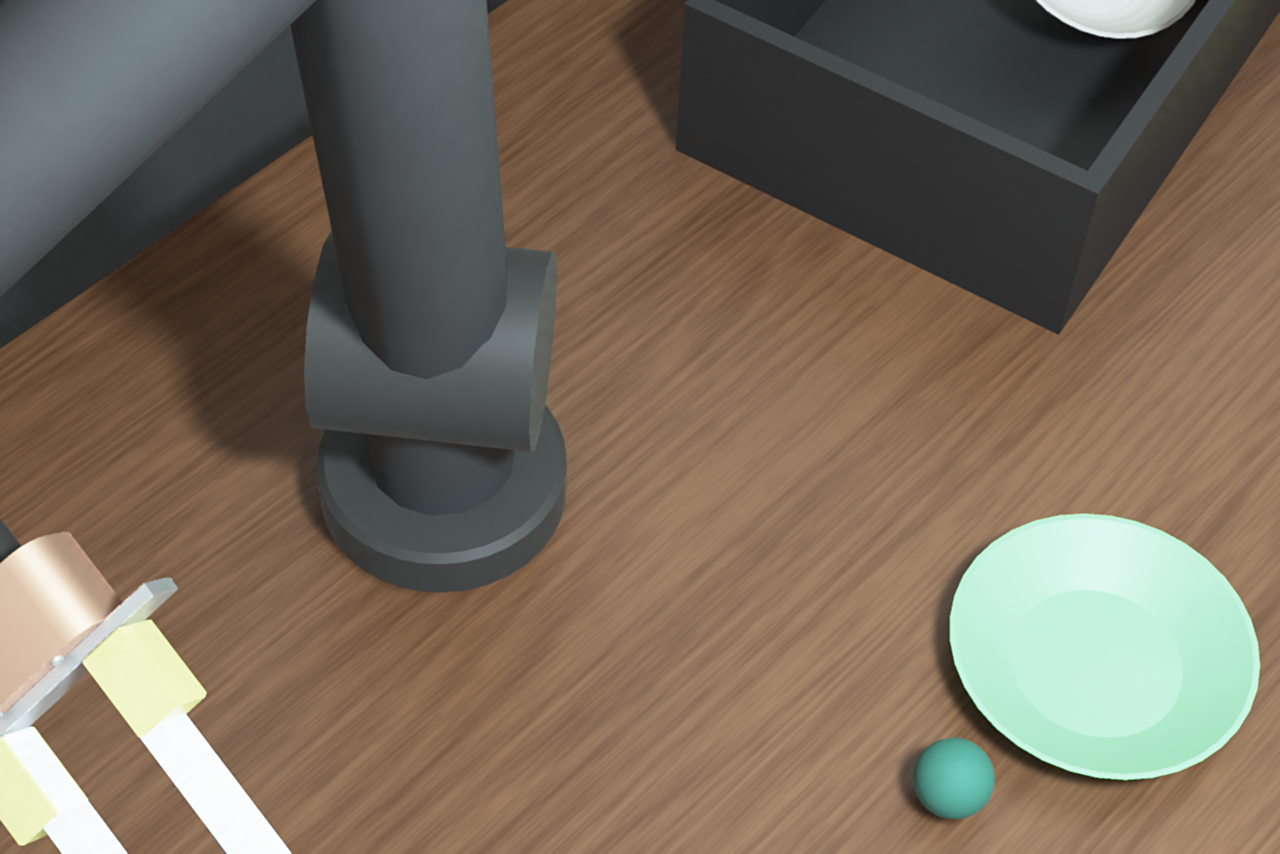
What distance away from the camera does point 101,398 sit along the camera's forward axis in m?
1.290

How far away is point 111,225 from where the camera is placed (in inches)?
60.08

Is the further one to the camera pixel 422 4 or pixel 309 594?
pixel 309 594

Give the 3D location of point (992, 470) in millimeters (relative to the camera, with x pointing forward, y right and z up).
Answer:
(1280, 194, -24)

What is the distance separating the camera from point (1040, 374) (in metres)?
1.321

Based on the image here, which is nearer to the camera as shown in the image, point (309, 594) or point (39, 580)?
point (39, 580)

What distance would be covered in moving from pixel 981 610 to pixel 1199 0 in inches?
20.15

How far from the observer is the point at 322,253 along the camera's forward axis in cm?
112.0

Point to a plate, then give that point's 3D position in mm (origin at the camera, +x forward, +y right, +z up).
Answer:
(1104,646), at (1209, 242, -114)

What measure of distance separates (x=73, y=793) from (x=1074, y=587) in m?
0.569

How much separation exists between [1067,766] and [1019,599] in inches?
4.30

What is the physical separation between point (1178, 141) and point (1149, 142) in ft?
0.307

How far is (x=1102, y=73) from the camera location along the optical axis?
57.60 inches

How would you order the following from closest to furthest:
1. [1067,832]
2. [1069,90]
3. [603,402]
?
[1067,832] < [603,402] < [1069,90]

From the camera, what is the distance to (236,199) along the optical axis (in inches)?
54.38

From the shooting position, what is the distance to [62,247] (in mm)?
1501

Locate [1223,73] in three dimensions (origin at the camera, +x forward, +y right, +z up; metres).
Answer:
(1.422, 0.357, 0.216)

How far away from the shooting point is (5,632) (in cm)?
85.4
